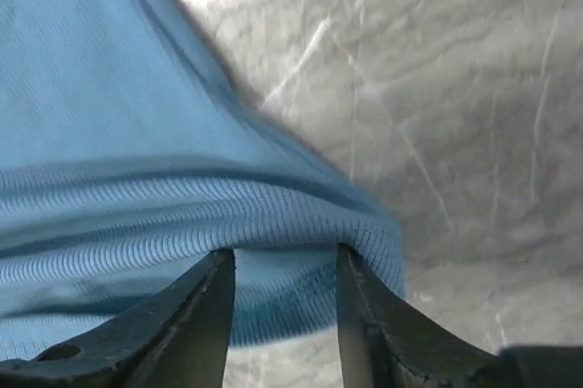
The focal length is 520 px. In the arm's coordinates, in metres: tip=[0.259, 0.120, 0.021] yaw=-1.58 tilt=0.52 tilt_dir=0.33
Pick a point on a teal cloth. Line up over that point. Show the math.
Teal cloth: pixel (66, 150)
Where the gripper would land: (288, 249)
Offset right in the picture ≈ -0.071 m
Offset up in the picture ≈ 0.025 m
Picture right, in the arm's axes = (cos(yaw), sin(yaw)) = (cos(-1.58), sin(-1.58)) = (-0.009, -1.000)
Picture up, in the arm's axes = (-sin(yaw), cos(yaw)) = (1.000, -0.009)
Move = offset right * picture right + offset up * picture up = -0.071 * (-0.009, -1.000) + 0.025 * (1.000, -0.009) = (0.026, 0.071) m
Goal = tip + move = (0.259, 0.120) + (0.026, 0.071) = (0.285, 0.191) m
Length of the move = sqrt(0.026^2 + 0.071^2) = 0.076 m
Already lined up (within 0.02 m)? 0.076 >= 0.02, so no
